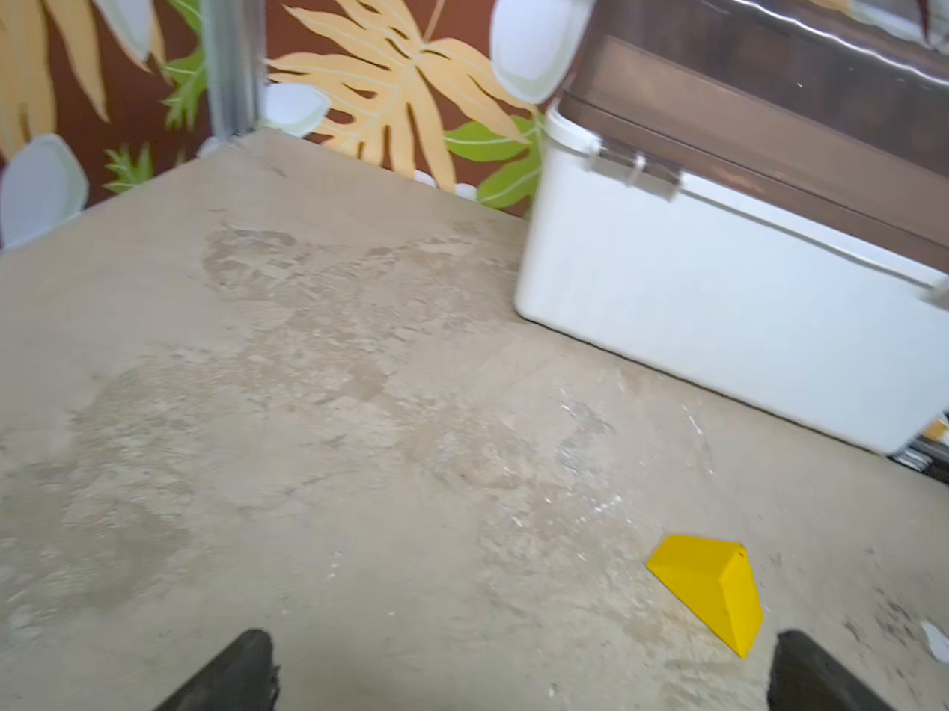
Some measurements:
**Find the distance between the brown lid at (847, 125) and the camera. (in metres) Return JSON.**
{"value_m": 0.268}

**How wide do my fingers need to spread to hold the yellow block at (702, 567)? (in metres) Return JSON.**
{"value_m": 0.037}

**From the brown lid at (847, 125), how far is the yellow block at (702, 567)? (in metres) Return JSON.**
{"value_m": 0.229}

